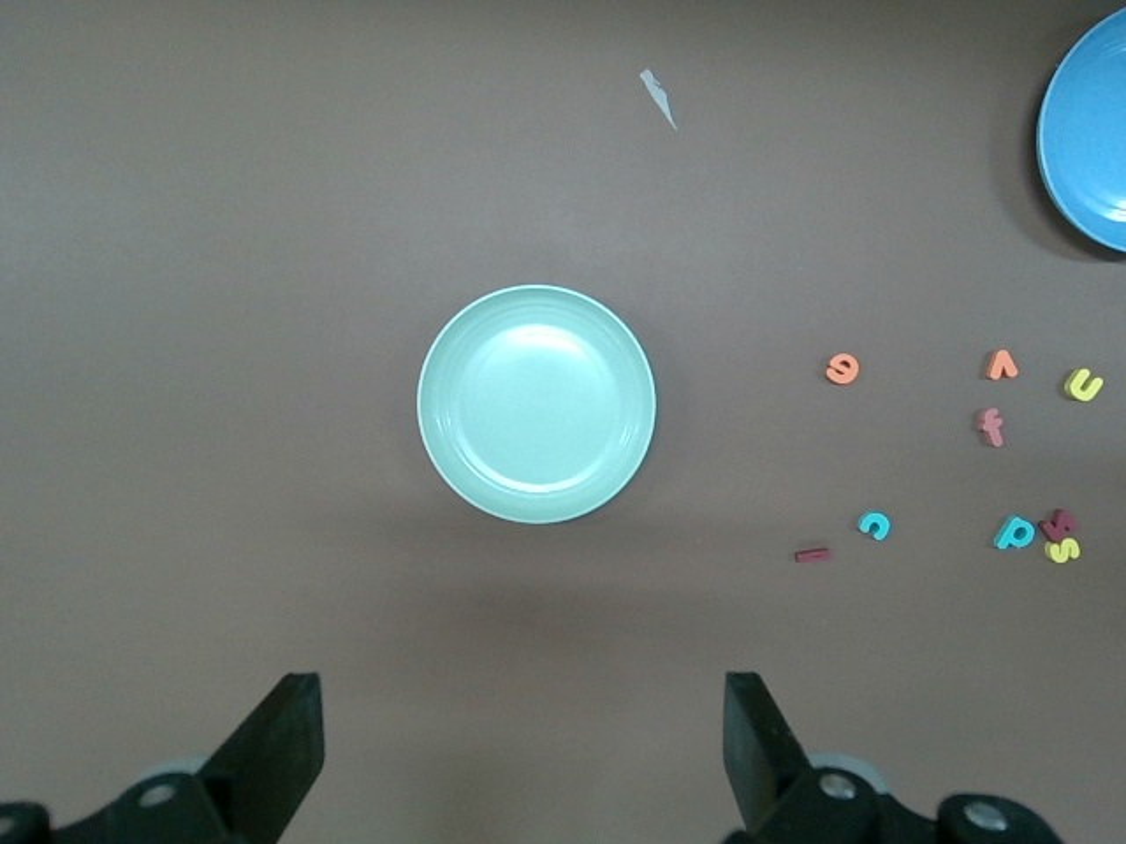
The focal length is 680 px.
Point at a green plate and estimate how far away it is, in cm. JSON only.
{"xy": [537, 396], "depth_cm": 58.0}
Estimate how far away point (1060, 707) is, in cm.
60.9
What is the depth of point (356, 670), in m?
0.62
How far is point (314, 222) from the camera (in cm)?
57.6
